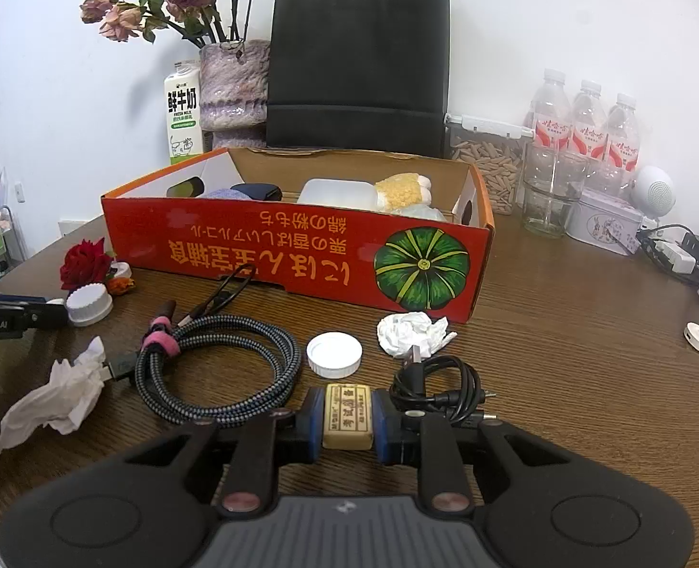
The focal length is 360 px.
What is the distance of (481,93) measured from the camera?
0.467 meters

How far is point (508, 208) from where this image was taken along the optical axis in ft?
1.451

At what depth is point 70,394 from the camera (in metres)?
0.130

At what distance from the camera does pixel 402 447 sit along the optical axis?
0.087 meters

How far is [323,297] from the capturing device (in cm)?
25.0

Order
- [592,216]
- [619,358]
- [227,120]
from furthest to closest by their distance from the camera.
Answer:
[227,120] > [592,216] > [619,358]

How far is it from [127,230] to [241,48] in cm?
34.5

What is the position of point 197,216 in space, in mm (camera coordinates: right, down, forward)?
(-110, -51, 240)

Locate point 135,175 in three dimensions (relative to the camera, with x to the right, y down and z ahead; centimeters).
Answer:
(-53.6, -28.5, 75.2)

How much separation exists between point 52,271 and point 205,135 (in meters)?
0.368

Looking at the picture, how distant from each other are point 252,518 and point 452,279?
18.8 centimetres

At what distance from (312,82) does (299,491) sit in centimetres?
48.3

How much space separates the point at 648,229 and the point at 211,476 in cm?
60.2

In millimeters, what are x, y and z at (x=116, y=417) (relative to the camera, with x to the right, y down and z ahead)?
(-125, 68, 150)

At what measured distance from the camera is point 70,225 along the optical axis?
932mm

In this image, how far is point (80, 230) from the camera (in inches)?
15.98

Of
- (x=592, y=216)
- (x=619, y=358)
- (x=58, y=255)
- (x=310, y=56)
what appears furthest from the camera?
(x=310, y=56)

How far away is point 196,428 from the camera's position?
80 millimetres

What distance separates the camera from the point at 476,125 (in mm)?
392

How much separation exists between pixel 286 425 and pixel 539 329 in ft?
0.678

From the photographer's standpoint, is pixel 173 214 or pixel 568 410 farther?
pixel 173 214

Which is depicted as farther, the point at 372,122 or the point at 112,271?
the point at 372,122

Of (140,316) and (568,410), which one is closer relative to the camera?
(568,410)
